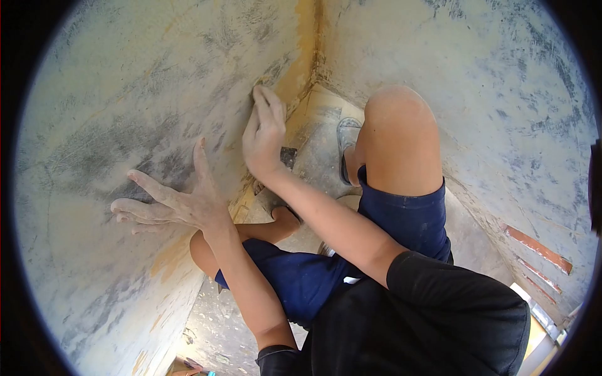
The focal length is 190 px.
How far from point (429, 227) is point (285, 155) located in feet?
2.02

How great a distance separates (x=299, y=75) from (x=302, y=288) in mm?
543

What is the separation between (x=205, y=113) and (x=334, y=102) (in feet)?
2.06

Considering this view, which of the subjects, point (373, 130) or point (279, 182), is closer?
point (373, 130)

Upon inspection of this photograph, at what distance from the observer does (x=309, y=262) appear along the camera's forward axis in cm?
42.1

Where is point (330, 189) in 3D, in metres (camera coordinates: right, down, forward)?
(0.090, 0.006, 0.825)

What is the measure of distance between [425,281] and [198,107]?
36.4 centimetres

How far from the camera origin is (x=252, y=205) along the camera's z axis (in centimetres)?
84.1

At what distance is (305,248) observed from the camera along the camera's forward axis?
89.5 centimetres

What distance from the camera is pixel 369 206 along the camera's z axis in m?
0.33

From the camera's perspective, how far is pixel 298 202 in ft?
1.10

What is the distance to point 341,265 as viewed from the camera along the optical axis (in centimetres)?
41.5

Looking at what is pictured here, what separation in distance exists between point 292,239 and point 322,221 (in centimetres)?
58.2

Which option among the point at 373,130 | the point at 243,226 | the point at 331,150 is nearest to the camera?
the point at 373,130

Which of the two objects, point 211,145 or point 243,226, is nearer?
point 211,145

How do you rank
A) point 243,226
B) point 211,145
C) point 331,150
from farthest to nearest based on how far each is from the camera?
point 331,150, point 243,226, point 211,145

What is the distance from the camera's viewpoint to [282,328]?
31.0 cm

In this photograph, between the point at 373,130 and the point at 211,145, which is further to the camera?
the point at 211,145

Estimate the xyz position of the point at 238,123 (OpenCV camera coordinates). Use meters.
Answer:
(-0.134, -0.124, 0.337)

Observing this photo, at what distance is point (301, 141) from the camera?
77.4 cm

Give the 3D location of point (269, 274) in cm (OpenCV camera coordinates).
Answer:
(-8.4, 18.1, 37.3)

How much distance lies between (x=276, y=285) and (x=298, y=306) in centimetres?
6.6

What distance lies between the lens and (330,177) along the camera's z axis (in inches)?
32.10
